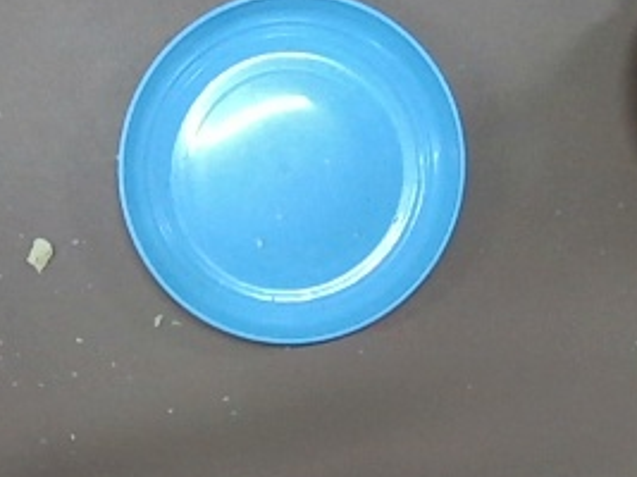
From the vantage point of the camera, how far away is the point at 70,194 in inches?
21.38

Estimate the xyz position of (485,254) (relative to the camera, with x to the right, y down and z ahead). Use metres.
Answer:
(0.099, 0.011, 0.583)

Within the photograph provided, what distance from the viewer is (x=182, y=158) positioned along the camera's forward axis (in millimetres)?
542

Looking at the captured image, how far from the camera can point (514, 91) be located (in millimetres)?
583

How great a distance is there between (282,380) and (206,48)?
0.657 feet

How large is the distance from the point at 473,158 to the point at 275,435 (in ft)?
0.670

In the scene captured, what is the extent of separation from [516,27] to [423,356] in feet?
0.658

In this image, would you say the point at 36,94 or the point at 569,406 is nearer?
the point at 36,94

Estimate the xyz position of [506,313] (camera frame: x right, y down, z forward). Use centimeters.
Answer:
(11.3, 4.7, 58.6)

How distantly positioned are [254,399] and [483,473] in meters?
0.152

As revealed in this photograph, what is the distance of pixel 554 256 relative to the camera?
590mm

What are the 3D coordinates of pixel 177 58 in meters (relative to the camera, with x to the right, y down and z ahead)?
(-0.081, -0.101, 0.533)

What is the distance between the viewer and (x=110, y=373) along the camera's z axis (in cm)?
54.9

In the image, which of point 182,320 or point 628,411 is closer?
point 182,320

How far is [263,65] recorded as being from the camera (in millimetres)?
548

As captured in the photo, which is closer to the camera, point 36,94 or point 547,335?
point 36,94

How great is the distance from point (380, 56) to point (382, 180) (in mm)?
70

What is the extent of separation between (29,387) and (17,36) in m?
0.207

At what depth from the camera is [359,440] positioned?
1.881 ft

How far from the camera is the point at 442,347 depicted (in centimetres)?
58.0

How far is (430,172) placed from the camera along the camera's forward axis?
0.560 metres
